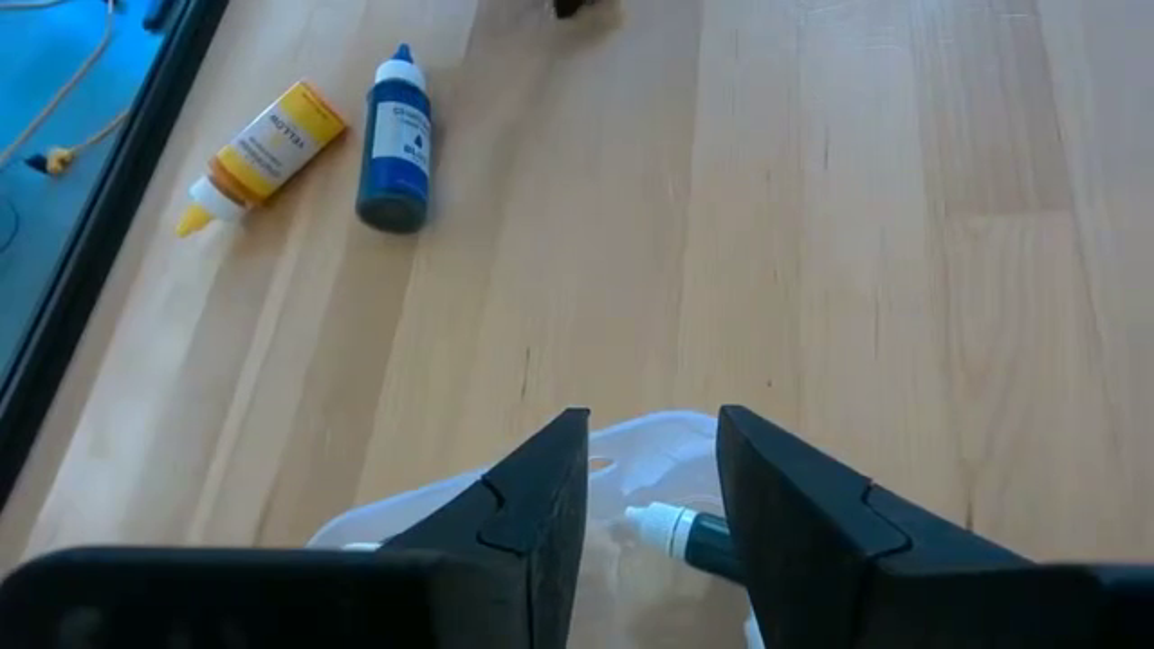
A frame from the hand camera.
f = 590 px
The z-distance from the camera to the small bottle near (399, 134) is 299 mm.
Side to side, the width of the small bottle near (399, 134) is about 32 mm.
